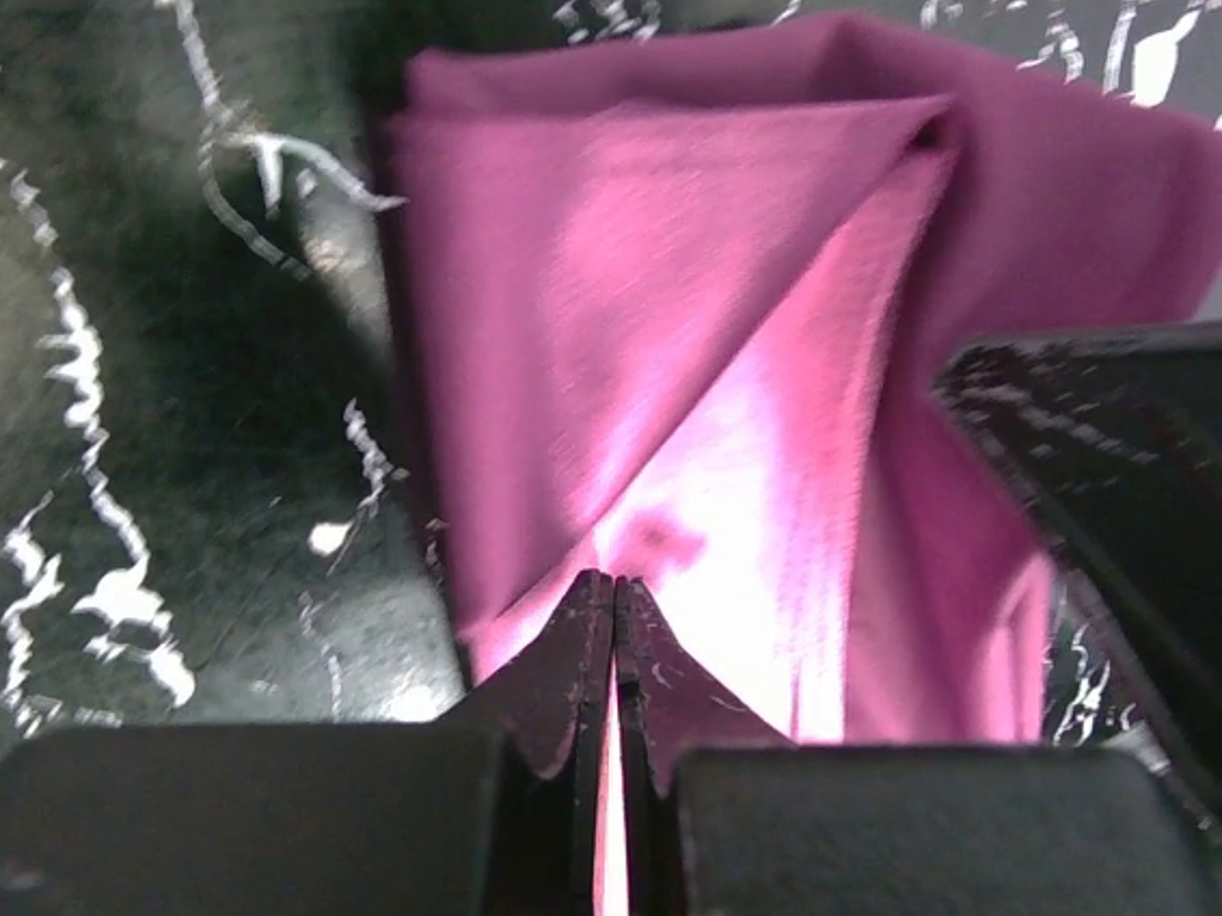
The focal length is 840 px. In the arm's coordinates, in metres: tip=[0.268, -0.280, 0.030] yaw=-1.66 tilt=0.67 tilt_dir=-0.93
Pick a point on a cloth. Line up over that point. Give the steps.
Cloth: at (704, 258)
Spot straight below the gripper: (586, 566)
Offset right in the picture ≈ 0.017 m
Offset up in the picture ≈ 0.057 m
Picture right, in the arm's axes = (cos(yaw), sin(yaw)) = (cos(-1.66), sin(-1.66)) = (-0.089, -0.996)
Picture up, in the arm's axes = (-sin(yaw), cos(yaw)) = (0.996, -0.089)
Move = offset right × picture right + offset up × picture up = 0.017 × (-0.089, -0.996) + 0.057 × (0.996, -0.089) = (0.055, -0.022) m
Target = tip + move = (0.268, -0.280) + (0.055, -0.022) = (0.323, -0.302) m
Distance to move = √(0.055² + (-0.022)²) = 0.059 m
Lined up before the move (within 0.02 m)? 0.059 ≥ 0.02, so no
